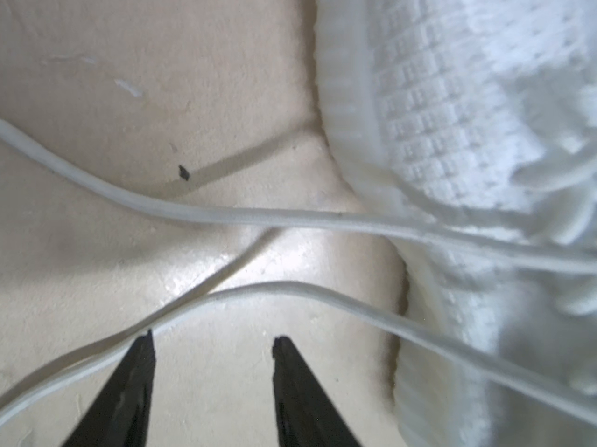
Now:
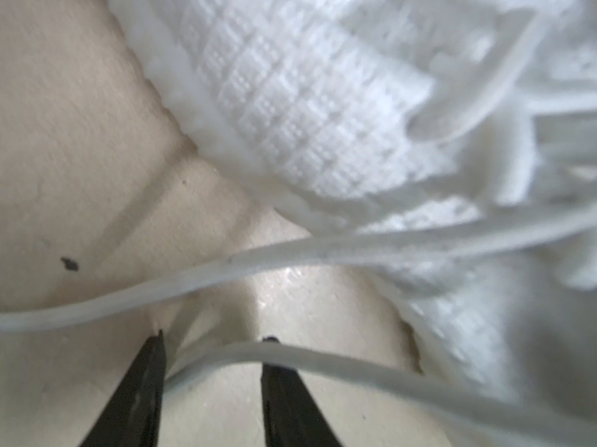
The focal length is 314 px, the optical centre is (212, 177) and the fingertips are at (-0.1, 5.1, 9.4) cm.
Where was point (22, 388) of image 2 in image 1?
[103, 254]
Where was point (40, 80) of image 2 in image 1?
[228, 20]
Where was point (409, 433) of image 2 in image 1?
[362, 404]
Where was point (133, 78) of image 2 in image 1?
[294, 51]
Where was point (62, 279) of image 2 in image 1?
[172, 183]
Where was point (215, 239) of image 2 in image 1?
[296, 200]
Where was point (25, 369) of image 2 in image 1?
[112, 240]
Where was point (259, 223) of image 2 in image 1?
[334, 201]
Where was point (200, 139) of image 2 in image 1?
[342, 121]
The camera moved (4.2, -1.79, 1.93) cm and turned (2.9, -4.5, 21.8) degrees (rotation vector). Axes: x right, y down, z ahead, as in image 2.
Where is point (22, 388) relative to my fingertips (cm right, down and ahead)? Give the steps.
Match in image 1: (103, 254)
Lens distortion: small
With the camera's turn undone = (103, 254) rotated by (-2.9, 4.5, -21.8) degrees = (167, 299)
Shift in x = 167 - 22 = 145 px
Pixels from centre = 167 - 212 = -45 px
Depth = (focal length * move right - pixels from centre * move ahead) / shift = (314 * 4.2 - (-45) * 1.93) / 145 = (1318.8 - (-86.85)) / 145 = 1405.65 / 145 = 9.7 cm
Right of the camera ≈ -5.9 cm
Down from the camera ≈ 6.1 cm
Offset = (right, down, depth) - fingertips = (-5.9, 6.1, 9.7) - (-0.1, 5.1, 9.4) = (-5.8, 1.0, 0.3) cm
Would the fingertips close on that exact spot? no
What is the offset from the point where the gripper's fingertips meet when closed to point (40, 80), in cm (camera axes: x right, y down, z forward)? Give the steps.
Match in image 1: (228, 20)
Lens distortion: small
With the camera's turn undone = (228, 20) rotated by (-2.9, 4.5, -21.8) degrees = (196, 40)
Shift in x = 196 - 40 = 156 px
Pixels from centre = 196 - 212 = -16 px
Depth = (focal length * move right - pixels from centre * move ahead) / shift = (314 * 4.2 - (-16) * 1.93) / 156 = (1318.8 - (-30.88)) / 156 = 1349.68 / 156 = 8.7 cm
Right of the camera ≈ -4.7 cm
Down from the camera ≈ -2.5 cm
Offset = (right, down, depth) - fingertips = (-4.7, -2.5, 8.7) - (-0.1, 5.1, 9.4) = (-4.6, -7.6, -0.7) cm
Would the fingertips close on that exact spot? no
